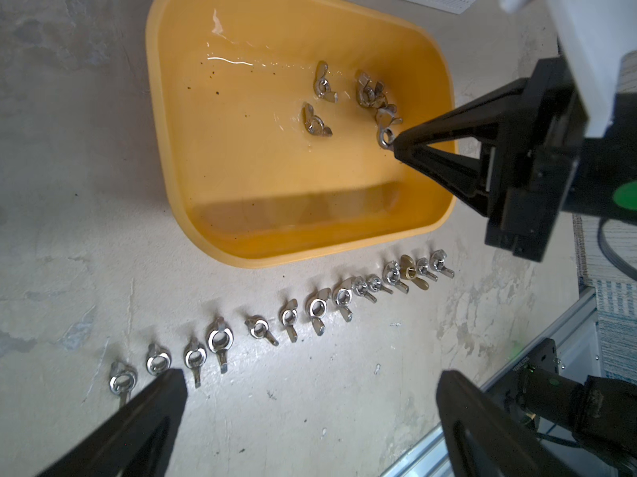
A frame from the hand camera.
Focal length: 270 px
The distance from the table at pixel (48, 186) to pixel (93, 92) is 64 mm.
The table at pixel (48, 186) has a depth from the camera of 165 mm.
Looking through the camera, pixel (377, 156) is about 279 mm away.
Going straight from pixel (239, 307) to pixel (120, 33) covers 204 mm.
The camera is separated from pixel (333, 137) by 255 mm.
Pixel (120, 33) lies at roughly 179 mm from the camera.
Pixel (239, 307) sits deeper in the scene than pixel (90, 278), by 46 mm.
